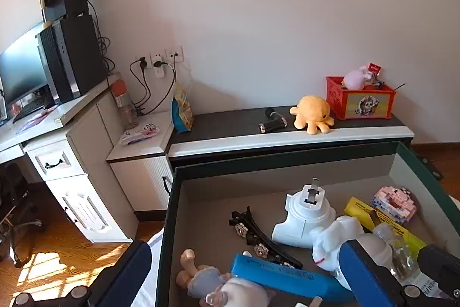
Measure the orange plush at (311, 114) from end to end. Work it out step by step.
Physical span: about 16.6 cm
Opposite edges: (305, 96), (317, 132)
Span in pixels = sqrt((317 - 305)^2 + (132 - 96)^2) = 38 px
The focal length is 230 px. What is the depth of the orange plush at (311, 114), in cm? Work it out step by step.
Depth = focal length * physical span / span in pixels = 230 * 16.6 / 38 = 100.5 cm
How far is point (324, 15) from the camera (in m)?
0.925
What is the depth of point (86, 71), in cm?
80.3
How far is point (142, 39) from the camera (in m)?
0.950
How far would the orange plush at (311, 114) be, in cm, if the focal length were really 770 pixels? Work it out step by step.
Depth = focal length * physical span / span in pixels = 770 * 16.6 / 38 = 336.4 cm
